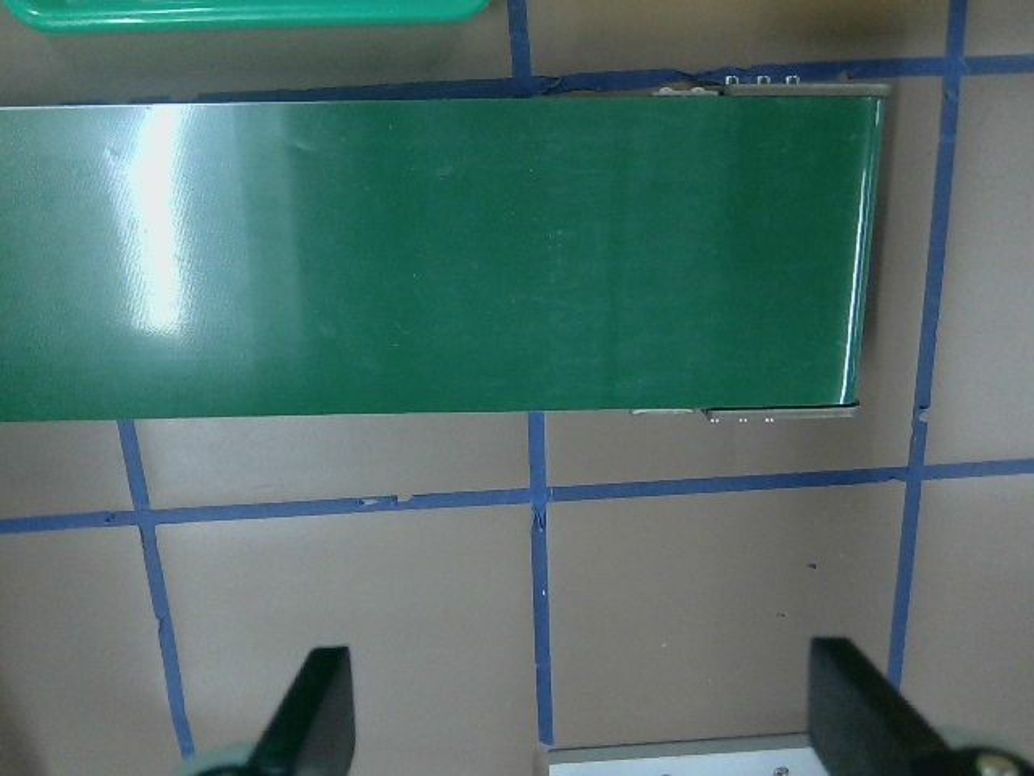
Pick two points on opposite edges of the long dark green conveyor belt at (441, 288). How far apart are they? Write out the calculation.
Real size ≈ 14.5 cm
Endpoints: (438, 101), (443, 409)
Apparent size = √((443 − 438)² + (409 − 101)²) = 308 px
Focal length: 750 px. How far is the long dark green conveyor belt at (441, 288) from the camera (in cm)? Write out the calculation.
Distance from the camera = focal length × real size / apparent size = 750 × 14.5 / 308 = 35.3 cm
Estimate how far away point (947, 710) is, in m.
0.52
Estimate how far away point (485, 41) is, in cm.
40.0
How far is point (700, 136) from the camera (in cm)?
35.0
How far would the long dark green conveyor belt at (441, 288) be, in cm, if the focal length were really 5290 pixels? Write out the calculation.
Distance from the camera = focal length × real size / apparent size = 5290 × 14.5 / 308 = 249.0 cm
